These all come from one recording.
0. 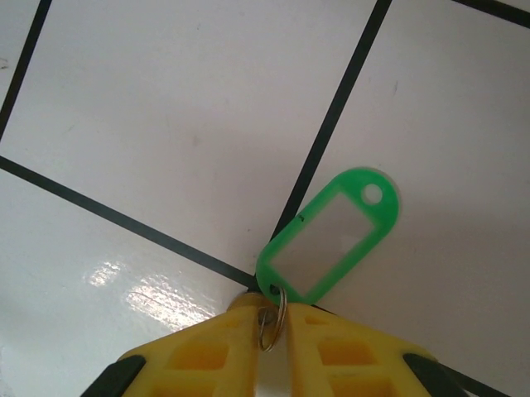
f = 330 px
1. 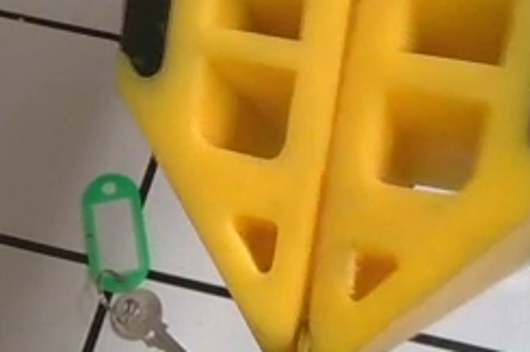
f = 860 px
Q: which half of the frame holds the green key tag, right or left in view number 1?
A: left
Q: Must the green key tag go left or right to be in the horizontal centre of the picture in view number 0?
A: left
